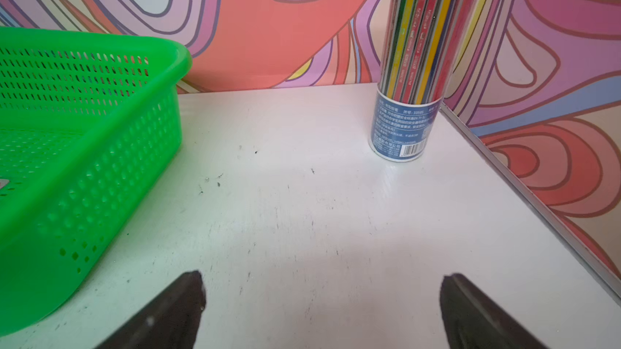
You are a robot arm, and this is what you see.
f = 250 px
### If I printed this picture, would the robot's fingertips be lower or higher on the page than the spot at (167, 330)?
Higher

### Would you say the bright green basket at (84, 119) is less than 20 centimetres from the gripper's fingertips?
No

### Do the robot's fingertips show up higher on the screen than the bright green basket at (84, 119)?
No

